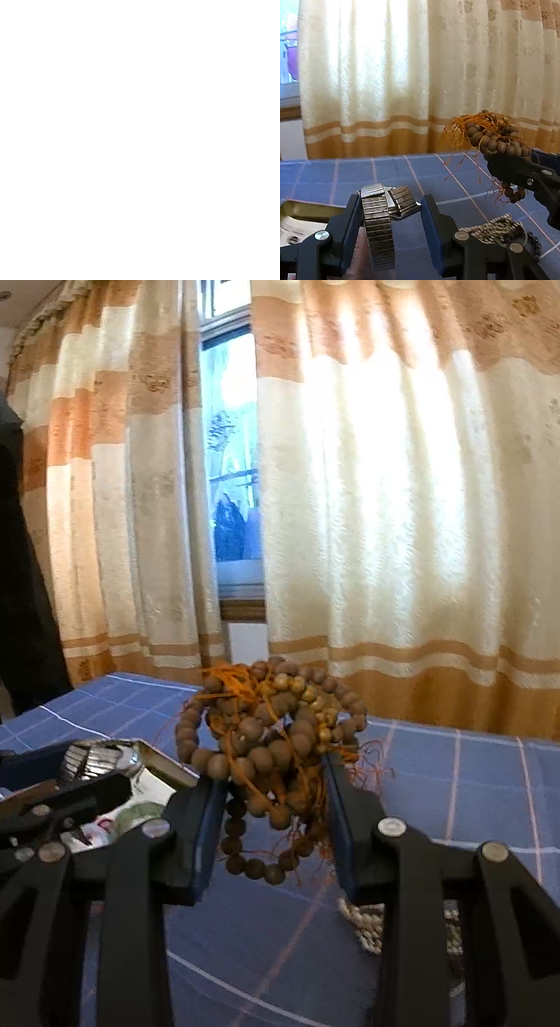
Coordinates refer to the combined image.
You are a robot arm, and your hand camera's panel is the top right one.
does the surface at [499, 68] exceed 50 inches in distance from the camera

Nope.

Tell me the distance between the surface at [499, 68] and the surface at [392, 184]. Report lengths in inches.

Estimated: 35.3 inches.

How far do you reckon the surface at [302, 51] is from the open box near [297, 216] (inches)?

About 24.5 inches.

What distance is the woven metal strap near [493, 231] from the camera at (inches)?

The depth is 10.1 inches.

